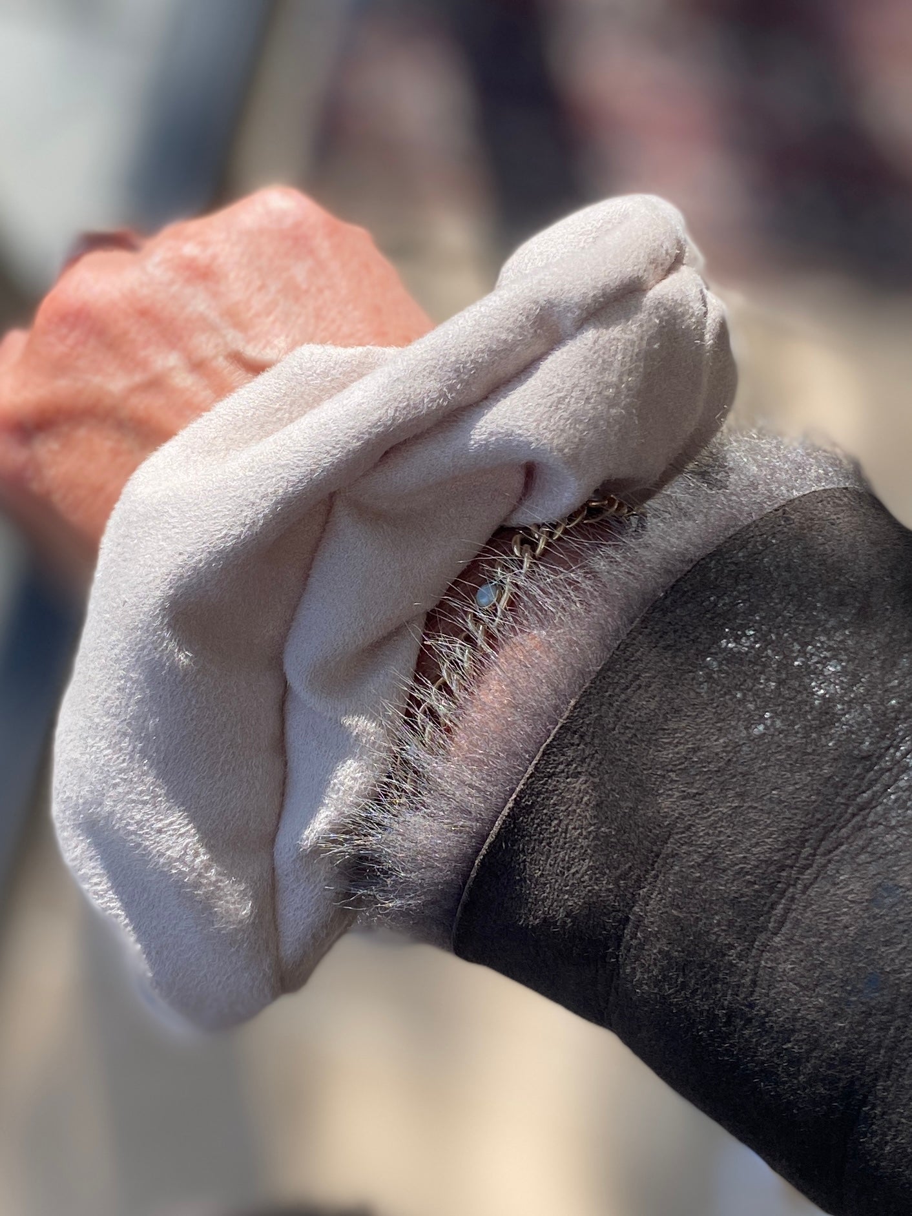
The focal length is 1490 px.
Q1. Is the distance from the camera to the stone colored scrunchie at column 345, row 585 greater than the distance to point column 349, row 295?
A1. no

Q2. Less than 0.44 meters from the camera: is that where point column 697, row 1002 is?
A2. yes

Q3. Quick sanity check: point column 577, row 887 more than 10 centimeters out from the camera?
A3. yes

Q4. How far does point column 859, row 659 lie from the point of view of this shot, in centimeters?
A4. about 18.6 centimeters

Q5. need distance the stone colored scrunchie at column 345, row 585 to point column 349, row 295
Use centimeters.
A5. about 8.5 centimeters

